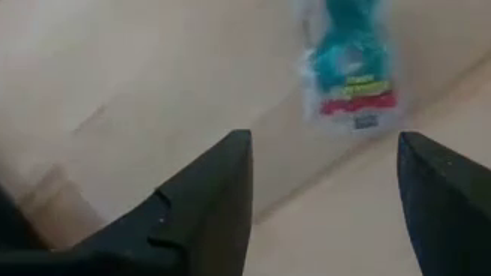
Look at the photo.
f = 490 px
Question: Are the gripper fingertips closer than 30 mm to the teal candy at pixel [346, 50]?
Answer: No

